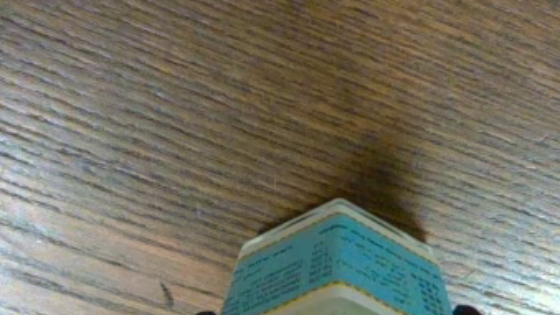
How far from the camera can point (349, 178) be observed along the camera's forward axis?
0.351ft

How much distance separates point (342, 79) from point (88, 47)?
0.048 m

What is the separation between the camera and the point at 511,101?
0.097 metres

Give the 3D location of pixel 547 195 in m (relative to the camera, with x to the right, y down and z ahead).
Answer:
(0.054, 0.008, 0.103)

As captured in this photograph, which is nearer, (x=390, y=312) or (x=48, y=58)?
(x=390, y=312)

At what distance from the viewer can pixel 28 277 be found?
12.4cm

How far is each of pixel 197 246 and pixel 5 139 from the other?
43 mm

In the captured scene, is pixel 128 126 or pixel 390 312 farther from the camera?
pixel 128 126

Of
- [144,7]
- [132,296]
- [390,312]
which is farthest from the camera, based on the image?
[132,296]

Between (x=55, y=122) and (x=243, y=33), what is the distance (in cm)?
4.2

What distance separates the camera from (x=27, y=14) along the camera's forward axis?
0.103 m

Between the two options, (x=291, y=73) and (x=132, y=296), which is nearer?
(x=291, y=73)

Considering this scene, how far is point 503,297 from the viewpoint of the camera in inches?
4.42

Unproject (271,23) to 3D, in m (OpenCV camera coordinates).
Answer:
(-0.001, -0.024, 0.098)

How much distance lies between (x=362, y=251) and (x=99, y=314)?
0.067 m

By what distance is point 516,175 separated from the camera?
0.336ft

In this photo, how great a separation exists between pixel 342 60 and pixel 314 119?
0.042 feet

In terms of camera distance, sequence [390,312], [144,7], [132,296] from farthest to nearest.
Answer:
[132,296] → [144,7] → [390,312]

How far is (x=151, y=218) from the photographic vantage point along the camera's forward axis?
0.379 feet

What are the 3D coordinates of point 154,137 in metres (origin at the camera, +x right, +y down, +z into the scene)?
(-0.024, -0.004, 0.109)

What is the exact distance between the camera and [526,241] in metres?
0.107

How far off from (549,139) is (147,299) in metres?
0.091

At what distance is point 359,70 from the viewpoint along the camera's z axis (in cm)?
9.9
